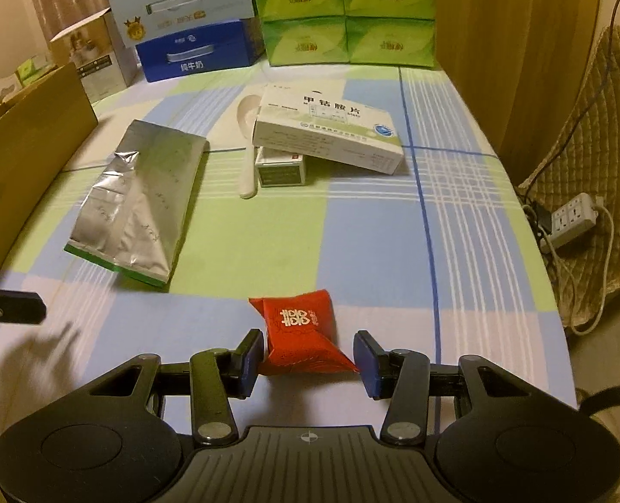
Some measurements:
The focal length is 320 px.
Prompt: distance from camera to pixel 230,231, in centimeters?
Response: 24.2 centimeters.

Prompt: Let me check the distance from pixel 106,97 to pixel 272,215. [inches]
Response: It's about 22.4 inches.

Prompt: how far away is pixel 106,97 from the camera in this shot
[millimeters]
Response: 524 millimeters, roughly.

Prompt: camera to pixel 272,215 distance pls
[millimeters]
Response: Around 247 millimeters.

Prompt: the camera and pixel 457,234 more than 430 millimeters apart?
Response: No.

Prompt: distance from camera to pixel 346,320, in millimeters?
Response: Its depth is about 185 millimeters.

